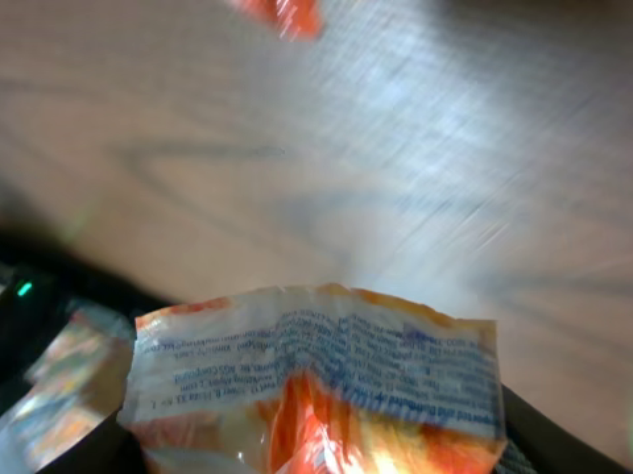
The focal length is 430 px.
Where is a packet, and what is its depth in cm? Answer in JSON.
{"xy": [301, 379], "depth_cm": 6.1}
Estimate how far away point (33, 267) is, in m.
0.402
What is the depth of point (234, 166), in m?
0.201
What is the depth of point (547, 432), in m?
0.061
